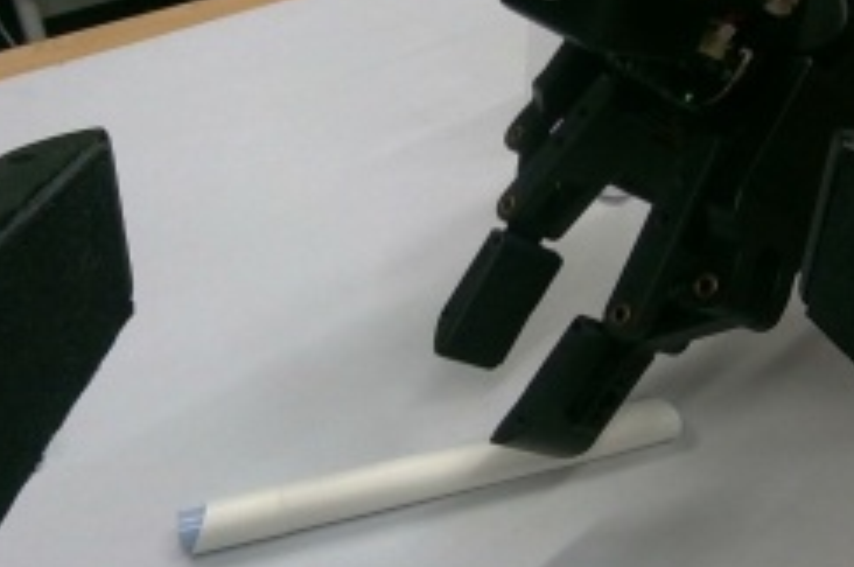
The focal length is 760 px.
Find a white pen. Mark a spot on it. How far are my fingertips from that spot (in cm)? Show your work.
Where the fingertips would meet: pixel (477, 209), depth ≈ 11.2 cm
White pen: pixel (271, 512), depth ≈ 20.8 cm
Forward = object depth - fingertip depth = 20.8 - 11.2 = 9.6 cm
Right of the fingertips ≈ -4.8 cm
Down from the fingertips ≈ 8.5 cm
Straight-line distance = sqrt(forward^2 + right^2 + down^2) = sqrt(9.6^2 + (-4.8)^2 + 8.5^2) = 13.7 cm
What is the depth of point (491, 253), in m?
0.216
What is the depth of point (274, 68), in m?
0.472
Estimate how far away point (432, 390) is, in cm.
25.3
